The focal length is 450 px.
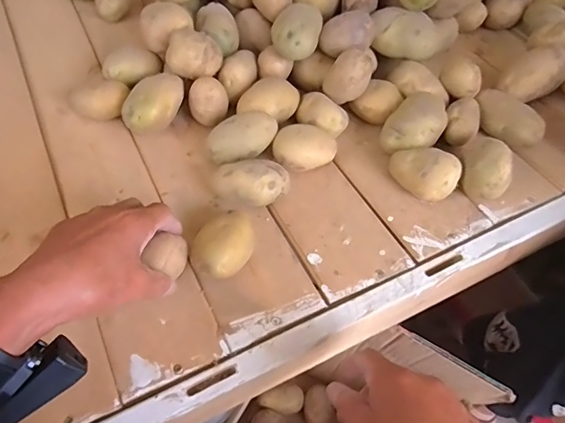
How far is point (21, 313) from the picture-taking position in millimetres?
266

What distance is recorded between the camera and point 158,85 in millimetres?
508

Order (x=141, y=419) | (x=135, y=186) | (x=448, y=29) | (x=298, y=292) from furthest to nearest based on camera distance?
(x=448, y=29), (x=135, y=186), (x=298, y=292), (x=141, y=419)

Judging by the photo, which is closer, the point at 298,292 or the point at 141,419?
the point at 141,419

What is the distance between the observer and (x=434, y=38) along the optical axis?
56.6cm

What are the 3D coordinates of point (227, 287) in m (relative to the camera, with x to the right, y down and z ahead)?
(-0.054, 0.074, 0.430)

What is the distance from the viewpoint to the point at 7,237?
17.42 inches

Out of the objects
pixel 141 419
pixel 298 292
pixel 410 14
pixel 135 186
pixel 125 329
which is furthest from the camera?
pixel 410 14

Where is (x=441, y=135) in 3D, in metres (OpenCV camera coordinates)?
(0.178, -0.086, 0.533)

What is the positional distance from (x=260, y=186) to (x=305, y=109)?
140 mm

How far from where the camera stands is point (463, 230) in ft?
1.59

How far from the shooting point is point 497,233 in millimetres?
485

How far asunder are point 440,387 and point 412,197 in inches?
9.31

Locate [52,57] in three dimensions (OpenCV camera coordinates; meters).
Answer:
(-0.324, -0.216, 0.617)

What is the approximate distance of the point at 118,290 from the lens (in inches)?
12.52

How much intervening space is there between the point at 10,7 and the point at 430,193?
668mm

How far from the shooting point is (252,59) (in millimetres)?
557

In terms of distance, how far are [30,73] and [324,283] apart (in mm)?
478

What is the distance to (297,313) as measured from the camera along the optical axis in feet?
1.38

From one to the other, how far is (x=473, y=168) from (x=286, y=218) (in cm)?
19.4

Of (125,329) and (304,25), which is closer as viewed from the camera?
(125,329)

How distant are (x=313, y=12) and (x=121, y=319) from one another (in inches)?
16.17

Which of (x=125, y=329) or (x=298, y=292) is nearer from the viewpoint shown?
(x=125, y=329)
